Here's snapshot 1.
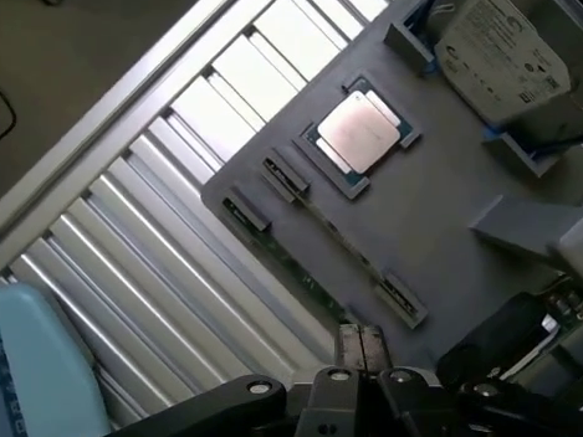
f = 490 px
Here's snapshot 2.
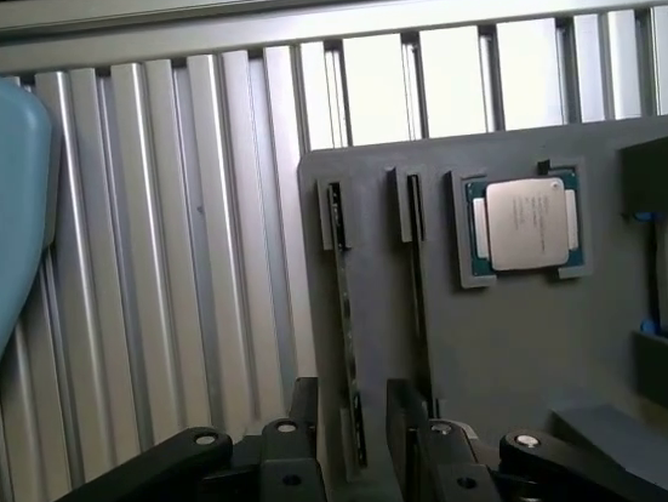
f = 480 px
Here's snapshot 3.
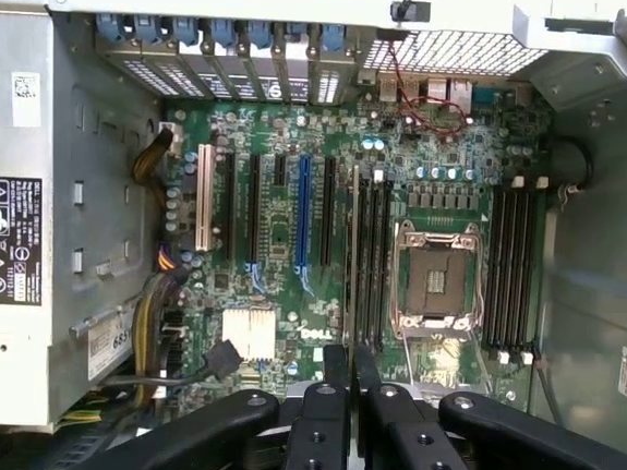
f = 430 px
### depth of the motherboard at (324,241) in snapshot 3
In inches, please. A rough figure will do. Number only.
14

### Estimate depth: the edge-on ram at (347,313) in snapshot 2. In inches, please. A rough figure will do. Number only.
9

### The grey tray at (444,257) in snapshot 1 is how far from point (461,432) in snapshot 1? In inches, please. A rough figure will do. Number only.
10

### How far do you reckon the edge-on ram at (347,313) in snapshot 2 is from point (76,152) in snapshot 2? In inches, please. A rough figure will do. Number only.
6

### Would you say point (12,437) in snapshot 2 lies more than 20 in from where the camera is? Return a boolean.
false

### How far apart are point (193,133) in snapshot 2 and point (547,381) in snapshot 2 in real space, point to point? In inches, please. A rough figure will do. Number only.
9

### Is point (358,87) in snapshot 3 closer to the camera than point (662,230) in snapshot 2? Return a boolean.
false

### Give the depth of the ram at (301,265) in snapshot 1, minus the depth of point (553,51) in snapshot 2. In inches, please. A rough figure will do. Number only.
3

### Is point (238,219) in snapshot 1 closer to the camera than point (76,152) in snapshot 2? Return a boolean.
false

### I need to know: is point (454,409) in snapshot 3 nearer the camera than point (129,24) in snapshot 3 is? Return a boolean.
true

